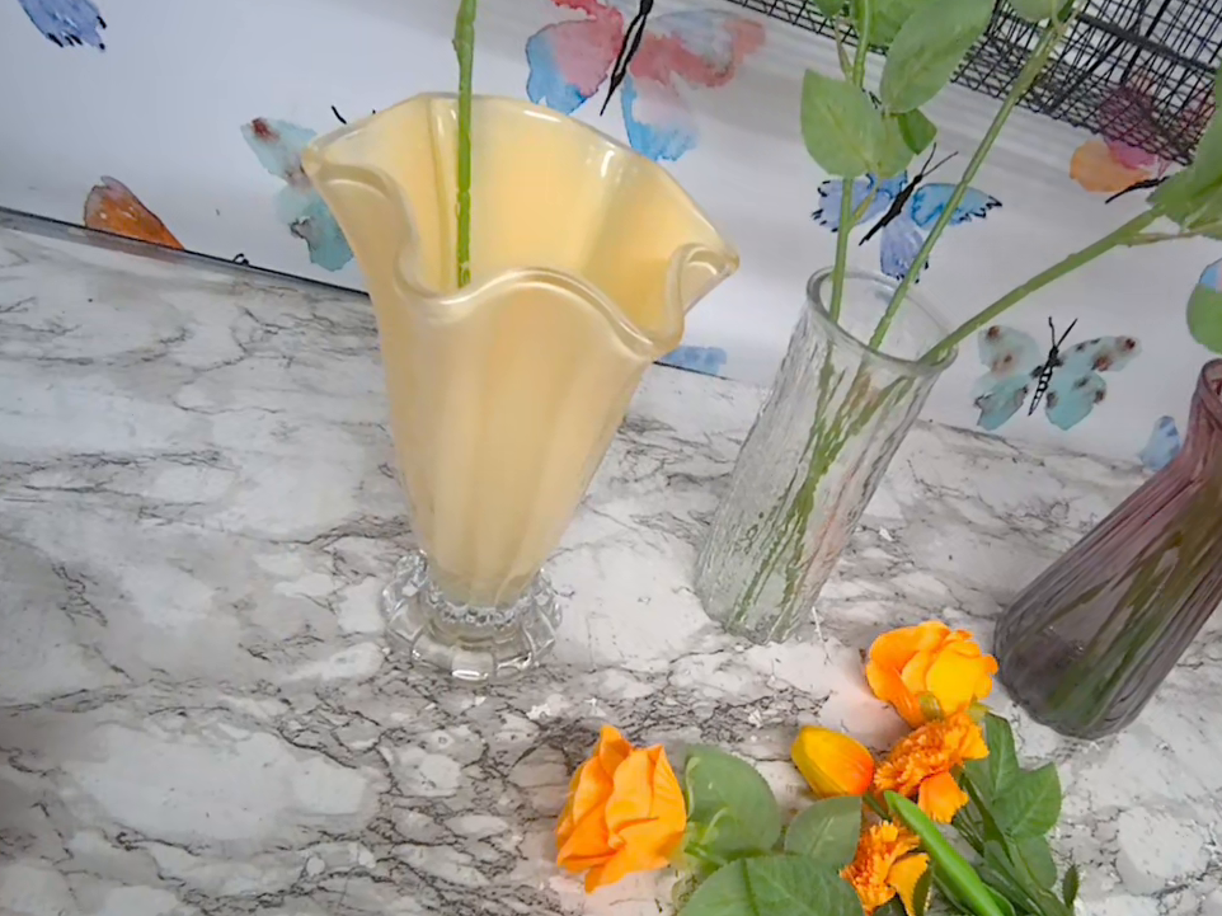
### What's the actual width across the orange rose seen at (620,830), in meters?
About 0.052 meters.

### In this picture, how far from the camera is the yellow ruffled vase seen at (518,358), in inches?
About 11.3 inches.

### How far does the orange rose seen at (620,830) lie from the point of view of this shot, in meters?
About 0.358 meters.

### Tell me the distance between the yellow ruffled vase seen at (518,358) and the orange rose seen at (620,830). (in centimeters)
About 18.5 centimeters.

